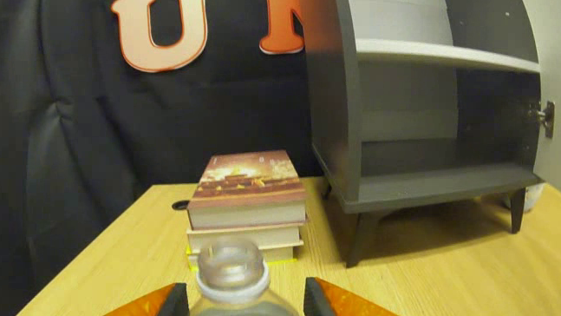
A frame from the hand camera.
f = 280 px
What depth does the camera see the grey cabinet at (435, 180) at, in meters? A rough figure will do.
0.37
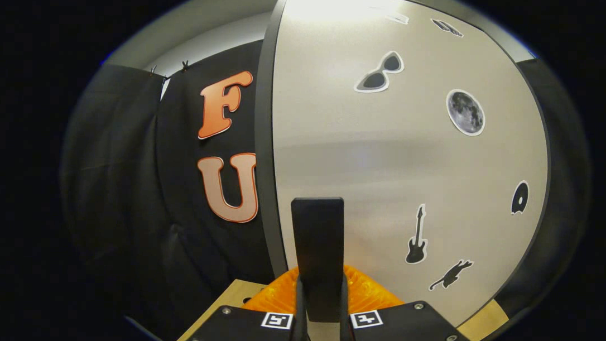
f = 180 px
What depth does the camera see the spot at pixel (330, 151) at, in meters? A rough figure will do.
0.13
